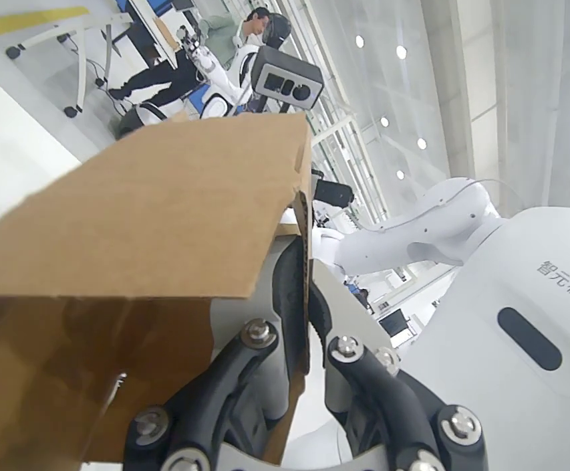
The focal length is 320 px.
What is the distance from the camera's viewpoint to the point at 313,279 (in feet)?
0.38

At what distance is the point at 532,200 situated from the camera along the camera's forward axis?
4271 mm

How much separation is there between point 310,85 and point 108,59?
10.305 ft

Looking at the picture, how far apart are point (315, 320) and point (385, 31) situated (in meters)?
5.75

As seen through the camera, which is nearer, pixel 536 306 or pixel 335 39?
pixel 536 306

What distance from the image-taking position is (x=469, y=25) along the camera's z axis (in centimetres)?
353.1

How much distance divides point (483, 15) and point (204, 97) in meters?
3.29

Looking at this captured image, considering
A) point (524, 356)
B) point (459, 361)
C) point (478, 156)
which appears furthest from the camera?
point (478, 156)

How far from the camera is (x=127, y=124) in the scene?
2336 millimetres

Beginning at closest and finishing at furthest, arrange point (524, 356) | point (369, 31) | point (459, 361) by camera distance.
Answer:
point (524, 356) < point (459, 361) < point (369, 31)

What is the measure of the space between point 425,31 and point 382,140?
6.202 feet

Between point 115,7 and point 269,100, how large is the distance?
17.134 ft

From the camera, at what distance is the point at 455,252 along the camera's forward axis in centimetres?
45.0

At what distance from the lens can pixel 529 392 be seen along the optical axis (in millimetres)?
251

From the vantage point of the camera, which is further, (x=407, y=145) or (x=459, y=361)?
(x=407, y=145)

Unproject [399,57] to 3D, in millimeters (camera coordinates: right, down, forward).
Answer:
(1693, -2625, 4762)

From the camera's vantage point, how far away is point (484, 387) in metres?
0.28

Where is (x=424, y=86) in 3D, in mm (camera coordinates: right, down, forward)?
(2074, -2218, 4760)

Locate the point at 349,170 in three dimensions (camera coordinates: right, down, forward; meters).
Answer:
(1.165, -1.172, 5.818)

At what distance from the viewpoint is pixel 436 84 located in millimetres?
4580

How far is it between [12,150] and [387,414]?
0.54m

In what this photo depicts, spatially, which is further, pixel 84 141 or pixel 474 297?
pixel 84 141

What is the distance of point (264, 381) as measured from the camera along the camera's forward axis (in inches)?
3.33
